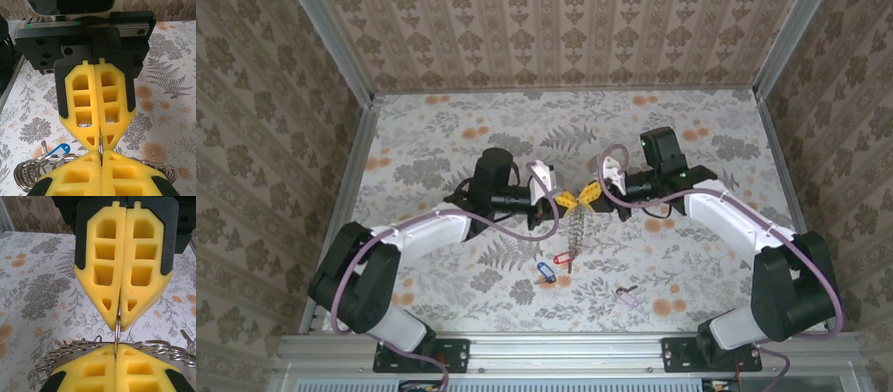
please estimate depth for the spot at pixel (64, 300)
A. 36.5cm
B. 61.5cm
A. 36.5cm
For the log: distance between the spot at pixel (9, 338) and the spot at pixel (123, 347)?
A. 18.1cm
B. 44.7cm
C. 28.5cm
C. 28.5cm
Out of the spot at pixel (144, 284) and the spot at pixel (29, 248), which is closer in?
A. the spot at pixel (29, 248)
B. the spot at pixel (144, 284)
B. the spot at pixel (144, 284)
